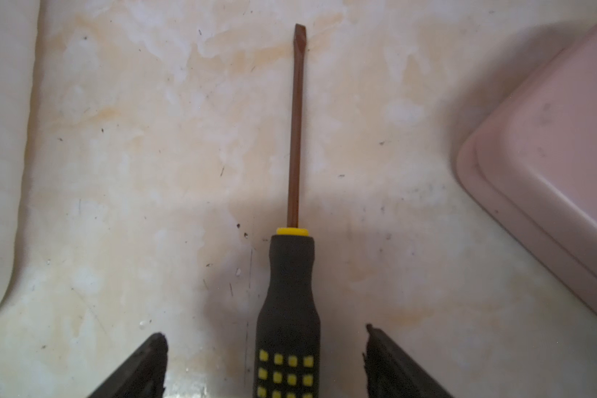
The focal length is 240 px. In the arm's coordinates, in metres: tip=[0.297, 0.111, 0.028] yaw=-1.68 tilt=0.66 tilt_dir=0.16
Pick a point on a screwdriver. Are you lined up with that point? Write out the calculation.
Screwdriver: pixel (286, 352)
Spot straight below the gripper: (260, 352)
Gap right in the image ≈ 0.011 m
Gap up in the image ≈ 0.003 m
Image right, in the arm's axes = (cos(yaw), sin(yaw)) = (cos(-1.68), sin(-1.68)) = (-0.109, -0.994)
Image up, in the arm's axes = (-sin(yaw), cos(yaw)) = (0.994, -0.109)
Move = gap right × image right + gap up × image up = 0.011 × (-0.109, -0.994) + 0.003 × (0.994, -0.109) = (0.002, -0.011) m
Goal = tip + move = (0.297, 0.111) + (0.002, -0.011) = (0.299, 0.100) m
Distance to move = √(0.002² + (-0.011)²) = 0.011 m
Lined up (within 0.02 m)? 0.011 < 0.02, so yes
